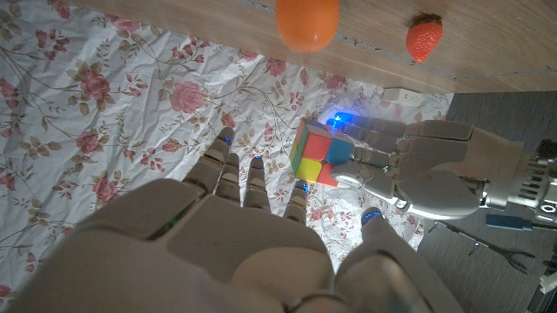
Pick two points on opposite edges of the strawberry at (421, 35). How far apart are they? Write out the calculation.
Physical size ≈ 3.9 cm
Edge pixels: (410, 29), (436, 43)
Apparent size = √((436 − 410)² + (43 − 29)²) = 30 px
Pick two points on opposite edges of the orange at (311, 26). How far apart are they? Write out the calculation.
Physical size ≈ 6.9 cm
Edge pixels: (277, 26), (337, 26)
Apparent size = 337 − 277 = 60 px
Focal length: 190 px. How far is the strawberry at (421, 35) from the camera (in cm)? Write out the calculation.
Depth = focal length × physical size ÷ apparent size = 190 × 3.9 ÷ 30 = 24.7 cm
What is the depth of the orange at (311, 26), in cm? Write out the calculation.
Depth = focal length × physical size ÷ apparent size = 190 × 6.9 ÷ 60 = 21.9 cm
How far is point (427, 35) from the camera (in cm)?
26.5
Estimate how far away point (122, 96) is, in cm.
47.4
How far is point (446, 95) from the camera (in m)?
0.797
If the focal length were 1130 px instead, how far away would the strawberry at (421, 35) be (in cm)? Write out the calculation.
Depth = focal length × physical size ÷ apparent size = 1130 × 3.9 ÷ 30 = 146.9 cm
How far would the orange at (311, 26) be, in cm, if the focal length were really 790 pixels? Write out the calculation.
Depth = focal length × physical size ÷ apparent size = 790 × 6.9 ÷ 60 = 90.8 cm
